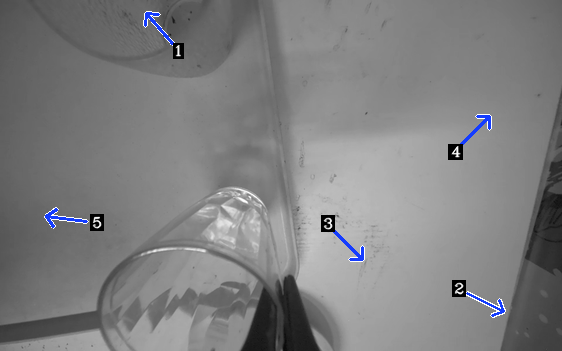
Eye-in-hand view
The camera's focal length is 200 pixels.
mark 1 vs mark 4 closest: Mark 1
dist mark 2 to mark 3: 0.17 m
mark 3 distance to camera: 0.19 m
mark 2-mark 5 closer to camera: Mark 5
